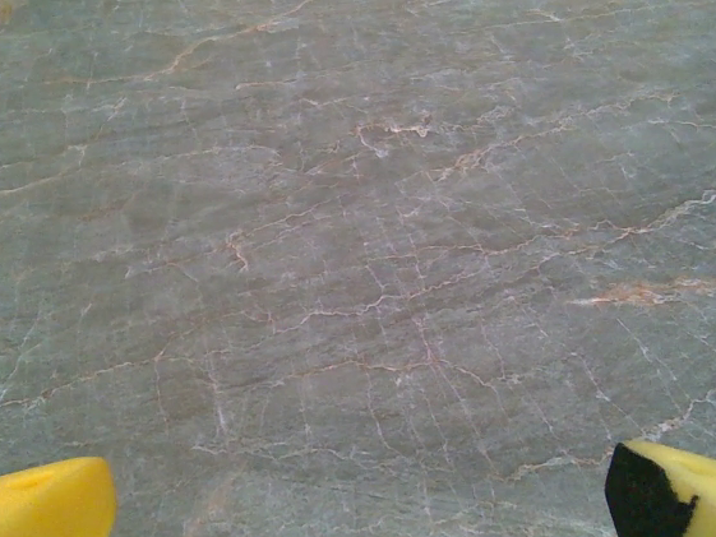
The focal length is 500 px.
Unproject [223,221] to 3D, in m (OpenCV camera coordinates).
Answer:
(-0.059, -0.021, 0.221)

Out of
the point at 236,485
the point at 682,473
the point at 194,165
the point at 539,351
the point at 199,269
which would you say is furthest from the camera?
the point at 194,165

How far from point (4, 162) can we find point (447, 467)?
261 mm

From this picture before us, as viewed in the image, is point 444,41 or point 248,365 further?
point 444,41

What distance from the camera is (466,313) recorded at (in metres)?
0.18

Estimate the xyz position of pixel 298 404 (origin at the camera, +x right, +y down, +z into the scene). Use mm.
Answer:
(-20, 46, 166)

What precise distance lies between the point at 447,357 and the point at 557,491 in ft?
0.17

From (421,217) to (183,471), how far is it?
133 millimetres

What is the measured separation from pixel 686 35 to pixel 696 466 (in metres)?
0.30

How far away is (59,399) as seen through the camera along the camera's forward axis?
0.17m

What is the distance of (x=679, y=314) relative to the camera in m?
0.18

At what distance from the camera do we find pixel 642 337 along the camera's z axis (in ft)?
0.57

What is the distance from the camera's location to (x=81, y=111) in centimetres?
28.0

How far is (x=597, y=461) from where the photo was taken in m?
0.15

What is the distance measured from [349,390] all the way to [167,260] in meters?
0.10

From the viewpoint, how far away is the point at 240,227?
0.713 ft

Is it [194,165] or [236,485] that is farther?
[194,165]

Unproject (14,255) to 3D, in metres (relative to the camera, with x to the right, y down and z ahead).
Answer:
(-0.149, -0.006, 0.215)

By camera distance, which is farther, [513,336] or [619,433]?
[513,336]

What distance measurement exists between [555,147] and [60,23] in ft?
1.11

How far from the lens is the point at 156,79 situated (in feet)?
0.97

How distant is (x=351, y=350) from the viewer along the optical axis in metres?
0.18

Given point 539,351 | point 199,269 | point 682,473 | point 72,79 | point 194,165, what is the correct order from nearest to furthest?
point 682,473
point 539,351
point 199,269
point 194,165
point 72,79
